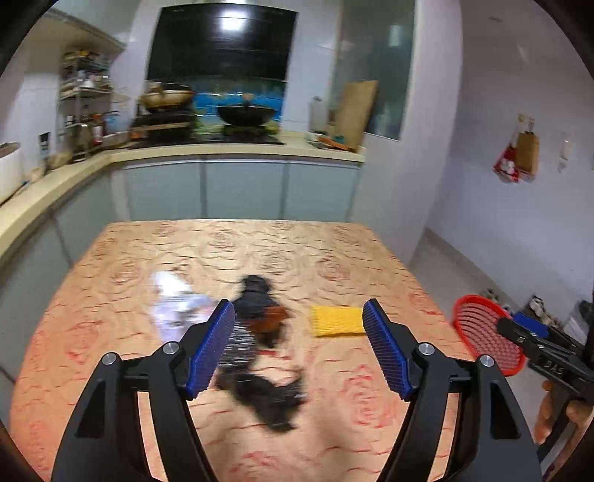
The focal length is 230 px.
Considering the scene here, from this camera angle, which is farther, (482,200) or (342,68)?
(482,200)

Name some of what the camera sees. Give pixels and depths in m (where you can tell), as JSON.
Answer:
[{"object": "tabletop", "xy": [334, 260], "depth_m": 0.417}, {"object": "dark crumpled wrappers", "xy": [260, 345]}]

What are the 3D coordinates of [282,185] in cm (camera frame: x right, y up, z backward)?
(-6.4, 27.6, -101.9)

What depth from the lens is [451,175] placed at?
184.5 centimetres

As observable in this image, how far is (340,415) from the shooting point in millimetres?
180

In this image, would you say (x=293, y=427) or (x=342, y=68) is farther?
(x=342, y=68)

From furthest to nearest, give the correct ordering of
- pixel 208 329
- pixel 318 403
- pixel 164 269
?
pixel 164 269 → pixel 318 403 → pixel 208 329

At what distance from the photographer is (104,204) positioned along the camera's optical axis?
67.5 cm

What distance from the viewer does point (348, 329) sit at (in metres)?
0.266

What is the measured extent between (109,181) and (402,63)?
1.359 metres

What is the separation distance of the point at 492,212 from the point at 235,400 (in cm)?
223.7

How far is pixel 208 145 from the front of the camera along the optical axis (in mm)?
828

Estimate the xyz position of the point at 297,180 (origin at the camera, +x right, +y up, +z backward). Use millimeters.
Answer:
(4, 306, -1024)

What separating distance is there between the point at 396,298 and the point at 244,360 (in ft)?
0.866

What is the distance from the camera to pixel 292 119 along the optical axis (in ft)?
4.464

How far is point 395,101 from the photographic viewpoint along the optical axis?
0.786 meters

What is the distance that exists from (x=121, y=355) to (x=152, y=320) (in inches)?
2.64

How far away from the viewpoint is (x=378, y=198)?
3.264ft
